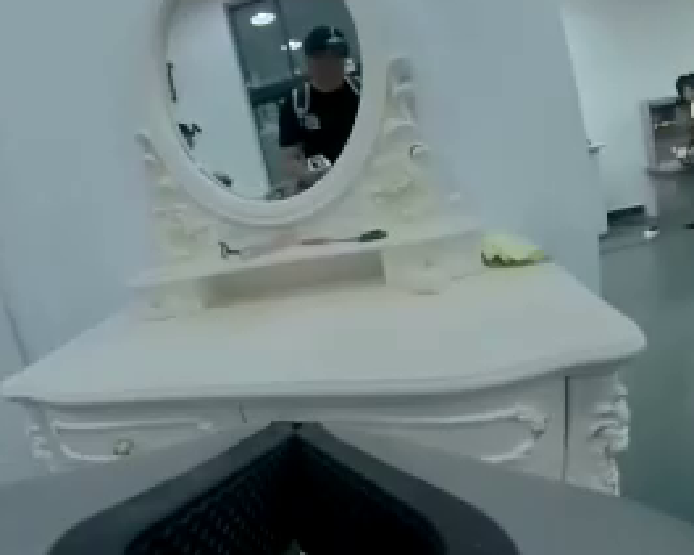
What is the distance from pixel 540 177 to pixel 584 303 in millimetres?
343

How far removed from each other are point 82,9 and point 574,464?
4.333 ft

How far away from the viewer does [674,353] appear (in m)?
1.438

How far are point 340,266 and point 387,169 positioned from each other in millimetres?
211

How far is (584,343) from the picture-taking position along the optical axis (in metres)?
0.410

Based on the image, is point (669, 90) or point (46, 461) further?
point (669, 90)

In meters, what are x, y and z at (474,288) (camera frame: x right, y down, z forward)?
(0.206, 0.019, 0.636)

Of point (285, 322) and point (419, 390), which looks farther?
point (285, 322)

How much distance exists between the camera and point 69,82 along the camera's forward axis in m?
0.786

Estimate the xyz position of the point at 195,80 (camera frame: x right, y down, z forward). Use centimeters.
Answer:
(-33.1, -43.0, 76.5)

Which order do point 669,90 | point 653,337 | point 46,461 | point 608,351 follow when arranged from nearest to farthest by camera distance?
point 608,351 < point 46,461 < point 653,337 < point 669,90

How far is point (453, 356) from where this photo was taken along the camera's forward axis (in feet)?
1.499

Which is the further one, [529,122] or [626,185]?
[626,185]

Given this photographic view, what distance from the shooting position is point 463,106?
71.0cm

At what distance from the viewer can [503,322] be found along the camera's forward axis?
19.94 inches

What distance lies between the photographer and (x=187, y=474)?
0.084 meters

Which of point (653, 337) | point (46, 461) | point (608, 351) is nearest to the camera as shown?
point (608, 351)

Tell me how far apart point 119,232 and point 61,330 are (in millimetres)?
414

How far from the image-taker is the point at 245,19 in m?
0.715

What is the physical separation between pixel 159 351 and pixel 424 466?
0.641m

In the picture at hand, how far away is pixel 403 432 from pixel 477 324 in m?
0.168

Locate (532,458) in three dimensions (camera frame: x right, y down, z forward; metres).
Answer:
(0.222, 0.220, 0.447)

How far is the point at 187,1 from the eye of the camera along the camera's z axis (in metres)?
0.705
